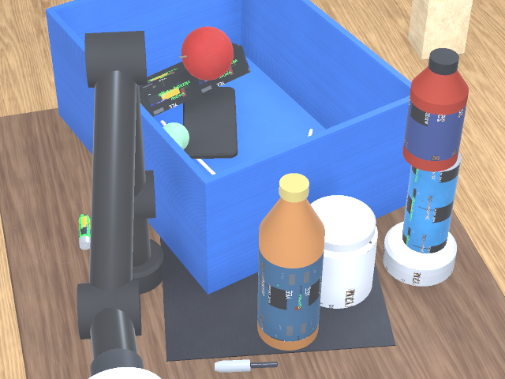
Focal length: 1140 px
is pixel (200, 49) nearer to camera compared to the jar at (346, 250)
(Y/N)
N
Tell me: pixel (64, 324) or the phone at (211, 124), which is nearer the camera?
Looks like pixel (64, 324).
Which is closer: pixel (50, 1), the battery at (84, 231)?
That's the battery at (84, 231).
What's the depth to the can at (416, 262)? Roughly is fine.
4 feet.
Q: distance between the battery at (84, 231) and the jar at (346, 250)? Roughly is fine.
approx 1 foot
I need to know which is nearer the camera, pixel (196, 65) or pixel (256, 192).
Pixel (256, 192).
